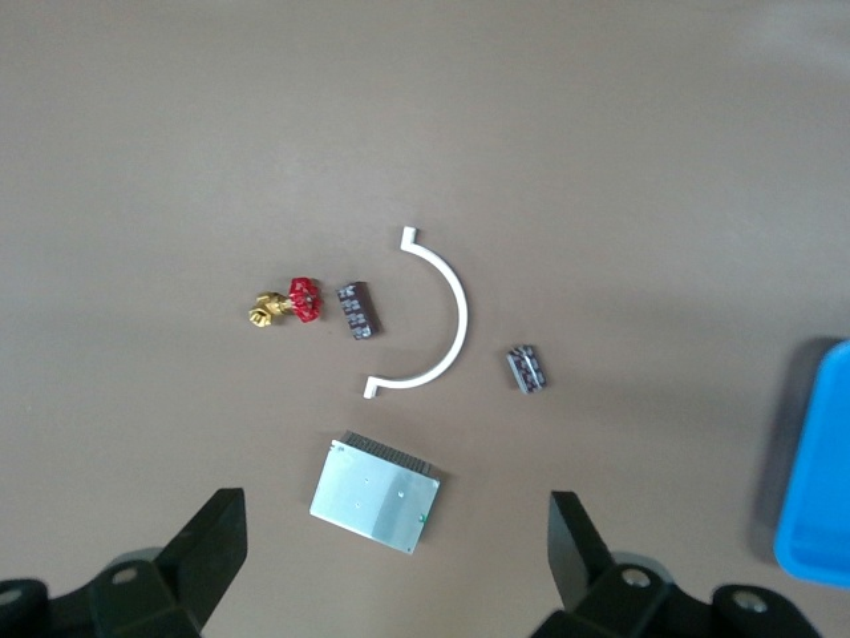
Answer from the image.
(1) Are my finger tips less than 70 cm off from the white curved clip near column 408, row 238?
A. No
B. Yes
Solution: B. Yes
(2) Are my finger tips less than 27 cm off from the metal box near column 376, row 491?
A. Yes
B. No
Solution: B. No
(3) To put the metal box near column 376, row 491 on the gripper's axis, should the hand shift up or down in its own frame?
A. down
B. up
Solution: A. down
